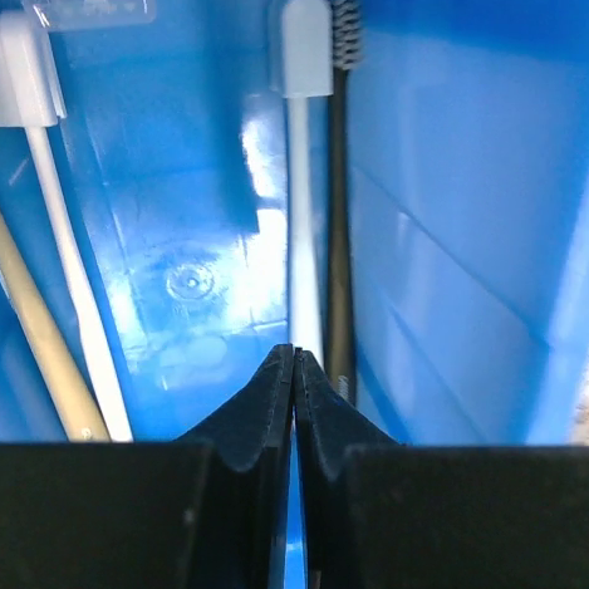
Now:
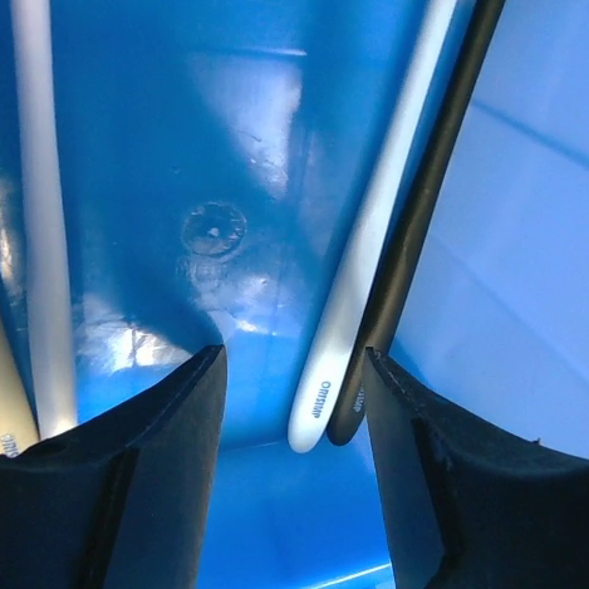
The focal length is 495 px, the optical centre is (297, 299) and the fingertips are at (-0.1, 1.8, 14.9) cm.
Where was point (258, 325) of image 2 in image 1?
[246, 342]
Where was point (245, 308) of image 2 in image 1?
[232, 330]
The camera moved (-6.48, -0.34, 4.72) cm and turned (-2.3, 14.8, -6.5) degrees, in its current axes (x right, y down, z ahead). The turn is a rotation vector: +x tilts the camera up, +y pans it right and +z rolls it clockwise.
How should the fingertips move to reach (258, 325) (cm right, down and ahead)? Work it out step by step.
Match in image 1: (246, 342)
Lens distortion: small
Corrected for the turn = (246, 342) rotated by (2.3, -14.8, 6.5) degrees = (107, 310)
Shift in x = 107 − 258 = -151 px
Pixels from centre = 107 − 297 = -190 px
Depth = (focal length × move right − pixels from centre × move ahead) ÷ shift = (495 × (-6.48) − (-190) × 4.72) ÷ (-151) = (-3207.6 − (-896.8)) ÷ (-151) = -2310.8 ÷ (-151) = 15.3 cm
Right of the camera = (x − centre x) × depth ÷ focal length = (258 − 297) × 15.3 ÷ 495 = -1.2 cm
Down from the camera = (y − centre y) × depth ÷ focal length = (325 − 299) × 15.3 ÷ 495 = 0.8 cm
From the fingertips = (right, down, depth) − fingertips = (-1.2, 0.8, 15.3) − (-0.1, 1.8, 14.9) = (-1.1, -1.0, 0.4) cm
Between the fingers? maybe
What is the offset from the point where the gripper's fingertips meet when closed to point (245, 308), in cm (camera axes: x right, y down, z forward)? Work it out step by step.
Match in image 1: (232, 330)
Lens distortion: small
Corrected for the turn = (232, 330) rotated by (2.3, -14.8, 6.5) degrees = (92, 296)
Shift in x = 92 − 245 = -153 px
Pixels from centre = 92 − 297 = -205 px
Depth = (focal length × move right − pixels from centre × move ahead) ÷ shift = (495 × (-6.48) − (-205) × 4.72) ÷ (-153) = (-3207.6 − (-967.6)) ÷ (-153) = -2240 ÷ (-153) = 14.6 cm
Right of the camera = (x − centre x) × depth ÷ focal length = (245 − 297) × 14.6 ÷ 495 = -1.5 cm
Down from the camera = (y − centre y) × depth ÷ focal length = (308 − 299) × 14.6 ÷ 495 = 0.3 cm
From the fingertips = (right, down, depth) − fingertips = (-1.5, 0.3, 14.6) − (-0.1, 1.8, 14.9) = (-1.4, -1.5, -0.3) cm
Between the fingers? maybe
